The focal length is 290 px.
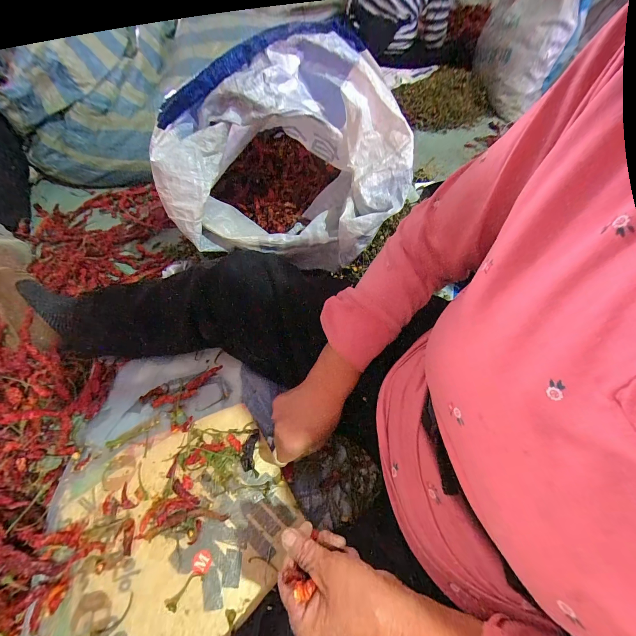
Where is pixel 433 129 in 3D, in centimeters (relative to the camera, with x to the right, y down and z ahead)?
(43.1, -70.1, 107.3)

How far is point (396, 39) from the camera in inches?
42.02

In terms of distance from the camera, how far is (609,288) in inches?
5.55

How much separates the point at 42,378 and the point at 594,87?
0.711 metres

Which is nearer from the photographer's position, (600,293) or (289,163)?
(600,293)

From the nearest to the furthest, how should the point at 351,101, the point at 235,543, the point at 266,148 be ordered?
the point at 235,543 < the point at 351,101 < the point at 266,148

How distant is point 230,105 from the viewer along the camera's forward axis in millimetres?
372

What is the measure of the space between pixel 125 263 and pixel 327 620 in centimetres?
73.1

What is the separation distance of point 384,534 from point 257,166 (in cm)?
67.7

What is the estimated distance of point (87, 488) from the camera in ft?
1.219

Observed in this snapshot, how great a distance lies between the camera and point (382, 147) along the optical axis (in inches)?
17.22

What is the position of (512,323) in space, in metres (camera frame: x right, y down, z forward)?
(0.123, 0.003, 0.182)

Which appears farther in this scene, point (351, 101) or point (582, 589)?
point (351, 101)

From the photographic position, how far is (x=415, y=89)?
1126 mm

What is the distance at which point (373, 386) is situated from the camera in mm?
450

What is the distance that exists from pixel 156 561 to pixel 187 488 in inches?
2.93

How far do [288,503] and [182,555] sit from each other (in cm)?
12.8

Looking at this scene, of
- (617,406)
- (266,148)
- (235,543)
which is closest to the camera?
(617,406)

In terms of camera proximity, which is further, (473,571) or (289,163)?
(289,163)

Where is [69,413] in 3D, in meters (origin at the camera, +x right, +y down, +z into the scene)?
(-0.378, 0.145, 0.437)

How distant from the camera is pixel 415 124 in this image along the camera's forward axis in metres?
1.049

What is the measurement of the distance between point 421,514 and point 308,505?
6.74 inches

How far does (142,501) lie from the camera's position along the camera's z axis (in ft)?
1.178
